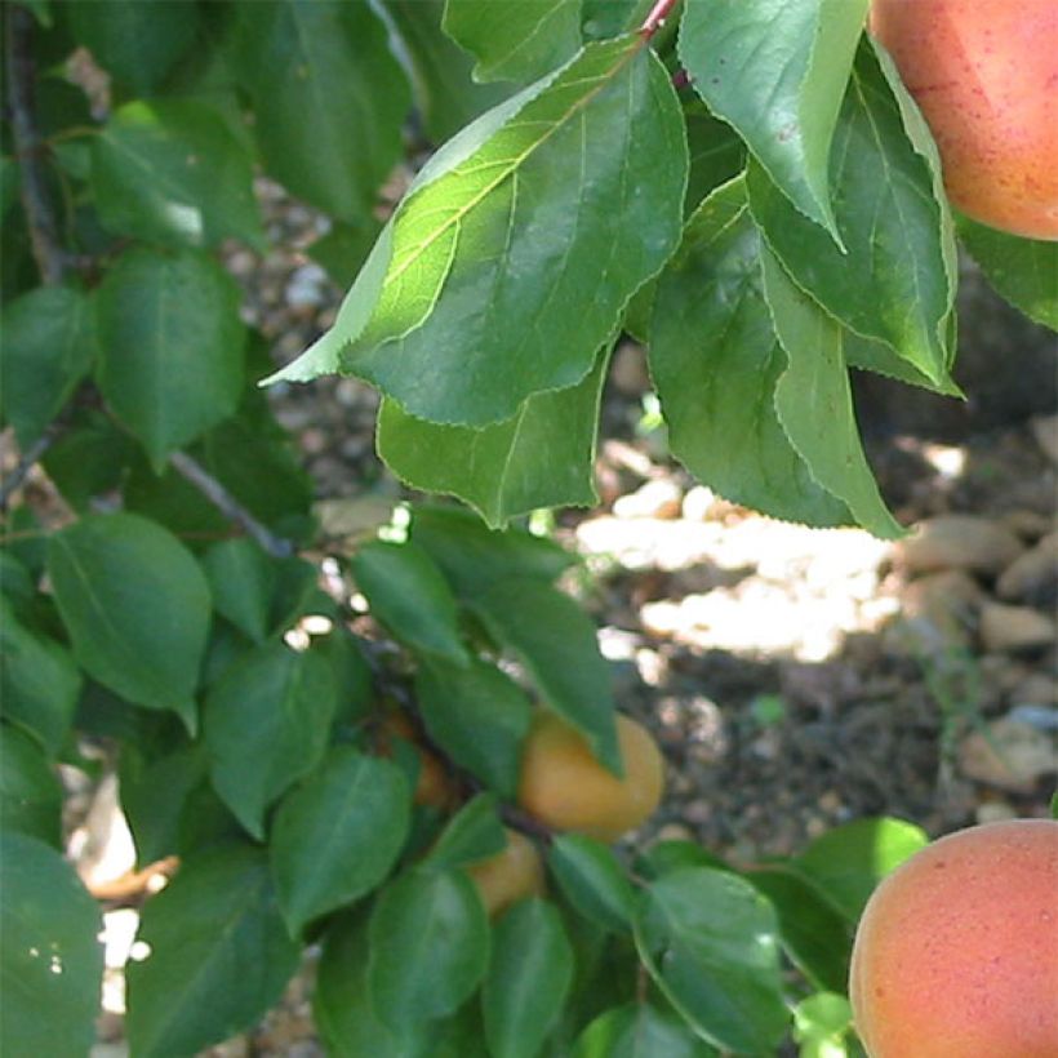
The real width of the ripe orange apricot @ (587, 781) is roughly 42 mm.
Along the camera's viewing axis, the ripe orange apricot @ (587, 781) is 892 mm out.
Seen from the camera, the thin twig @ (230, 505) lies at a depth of 935 mm.
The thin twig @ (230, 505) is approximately 6 mm in width.
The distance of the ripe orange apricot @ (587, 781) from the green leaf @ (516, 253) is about 326 mm.
